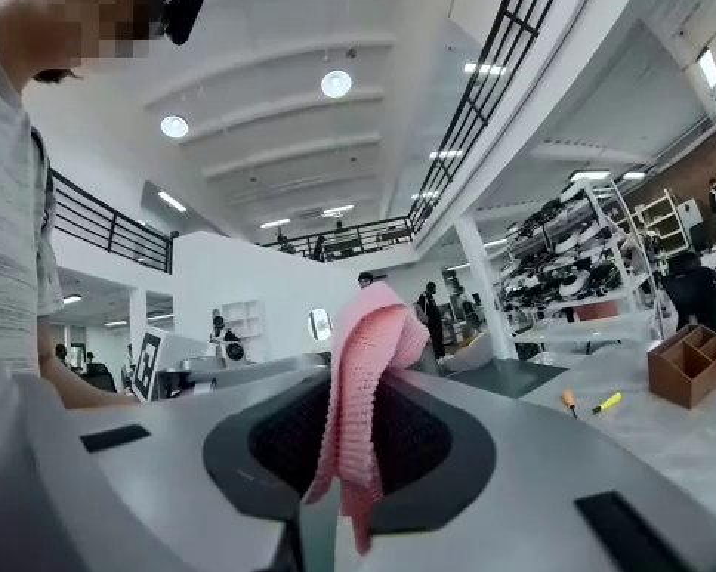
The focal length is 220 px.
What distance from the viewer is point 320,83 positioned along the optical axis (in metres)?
3.770

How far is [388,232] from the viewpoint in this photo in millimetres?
6195

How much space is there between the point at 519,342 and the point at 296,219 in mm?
8170

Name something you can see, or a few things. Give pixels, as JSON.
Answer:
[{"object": "cloth", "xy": [367, 351]}]

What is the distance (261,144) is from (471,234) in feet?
18.556

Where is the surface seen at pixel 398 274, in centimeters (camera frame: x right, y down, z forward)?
(118.3, -33.1, 642.3)

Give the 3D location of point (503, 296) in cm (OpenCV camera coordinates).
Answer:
(219.4, 20.3, 306.1)

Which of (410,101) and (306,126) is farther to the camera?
(306,126)

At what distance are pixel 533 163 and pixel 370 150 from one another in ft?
15.663

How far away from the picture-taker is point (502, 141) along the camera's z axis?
1933mm

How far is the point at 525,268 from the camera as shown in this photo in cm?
240.4

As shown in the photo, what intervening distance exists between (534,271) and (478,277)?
3.850 ft

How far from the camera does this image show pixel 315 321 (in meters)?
4.030

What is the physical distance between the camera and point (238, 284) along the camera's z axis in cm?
400.4

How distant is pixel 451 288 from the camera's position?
6.974 meters

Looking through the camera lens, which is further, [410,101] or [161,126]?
[410,101]

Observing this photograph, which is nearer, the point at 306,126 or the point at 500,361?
the point at 500,361

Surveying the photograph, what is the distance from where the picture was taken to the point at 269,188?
6.714 metres
